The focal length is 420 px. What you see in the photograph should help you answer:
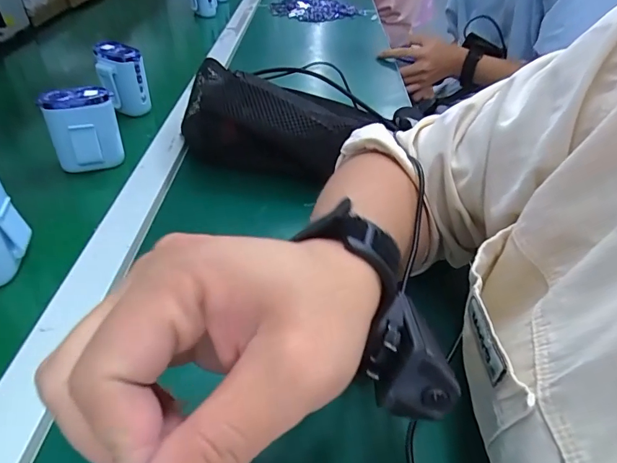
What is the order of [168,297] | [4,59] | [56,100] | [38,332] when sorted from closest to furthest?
[168,297] → [38,332] → [56,100] → [4,59]

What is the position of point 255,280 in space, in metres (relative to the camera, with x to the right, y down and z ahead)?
(-0.016, 0.015, 0.124)

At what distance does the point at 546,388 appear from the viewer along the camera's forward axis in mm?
175

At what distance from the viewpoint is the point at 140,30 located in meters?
1.151

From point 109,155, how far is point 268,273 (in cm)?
39.8

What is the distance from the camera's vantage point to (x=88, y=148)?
0.438 meters

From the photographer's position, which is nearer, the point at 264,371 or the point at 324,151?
the point at 264,371

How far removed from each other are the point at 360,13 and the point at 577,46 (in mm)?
893

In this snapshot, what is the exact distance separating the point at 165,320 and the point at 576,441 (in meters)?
0.155

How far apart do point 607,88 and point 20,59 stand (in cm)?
92.5

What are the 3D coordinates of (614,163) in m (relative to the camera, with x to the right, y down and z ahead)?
(0.132, -0.029, 0.190)

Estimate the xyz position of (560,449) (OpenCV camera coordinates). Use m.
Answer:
(0.095, 0.082, 0.165)

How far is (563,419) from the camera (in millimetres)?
167

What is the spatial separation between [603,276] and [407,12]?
1.787 meters

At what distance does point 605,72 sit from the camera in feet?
0.675

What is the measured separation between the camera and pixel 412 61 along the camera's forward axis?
789mm

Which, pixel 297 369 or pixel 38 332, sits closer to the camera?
pixel 297 369

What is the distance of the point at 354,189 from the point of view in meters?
0.308

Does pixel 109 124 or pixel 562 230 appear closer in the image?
pixel 562 230

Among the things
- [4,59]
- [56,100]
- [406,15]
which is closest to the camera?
[56,100]

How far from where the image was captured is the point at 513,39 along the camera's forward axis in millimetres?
754

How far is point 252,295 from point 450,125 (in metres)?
0.216

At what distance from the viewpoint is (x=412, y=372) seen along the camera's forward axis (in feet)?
0.581
